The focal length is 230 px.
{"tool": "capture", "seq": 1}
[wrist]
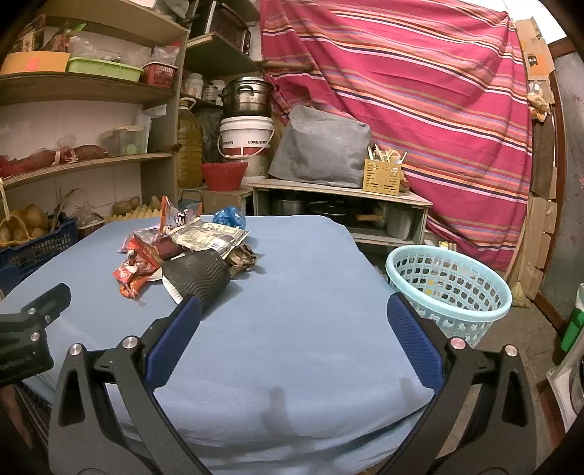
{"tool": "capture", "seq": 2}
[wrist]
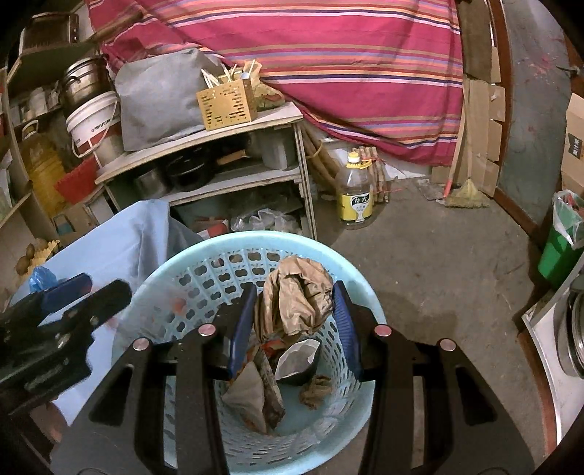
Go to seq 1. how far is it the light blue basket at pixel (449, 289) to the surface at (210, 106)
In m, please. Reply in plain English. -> That's roughly 1.429 meters.
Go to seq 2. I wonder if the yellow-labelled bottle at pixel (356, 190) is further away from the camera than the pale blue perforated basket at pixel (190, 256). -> Yep
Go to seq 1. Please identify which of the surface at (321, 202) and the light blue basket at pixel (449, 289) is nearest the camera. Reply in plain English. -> The light blue basket at pixel (449, 289) is closer to the camera.
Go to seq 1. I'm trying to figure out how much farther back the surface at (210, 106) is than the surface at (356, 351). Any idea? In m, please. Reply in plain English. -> That's about 0.945 meters.
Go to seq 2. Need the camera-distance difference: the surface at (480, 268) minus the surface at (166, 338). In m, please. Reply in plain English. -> 0.476 meters.
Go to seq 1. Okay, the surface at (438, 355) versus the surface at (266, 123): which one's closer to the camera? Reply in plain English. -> I'd say the surface at (438, 355).
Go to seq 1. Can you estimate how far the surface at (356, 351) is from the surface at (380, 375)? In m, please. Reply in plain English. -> Estimated: 0.037 meters.
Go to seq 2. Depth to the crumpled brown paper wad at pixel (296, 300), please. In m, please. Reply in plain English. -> 0.104 meters.
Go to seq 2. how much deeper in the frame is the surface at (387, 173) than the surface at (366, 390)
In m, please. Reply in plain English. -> Close to 1.093 meters.
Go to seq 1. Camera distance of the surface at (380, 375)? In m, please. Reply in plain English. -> It's 0.164 meters away.
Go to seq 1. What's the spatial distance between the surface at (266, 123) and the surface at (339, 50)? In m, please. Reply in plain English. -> That's roughly 0.629 meters.
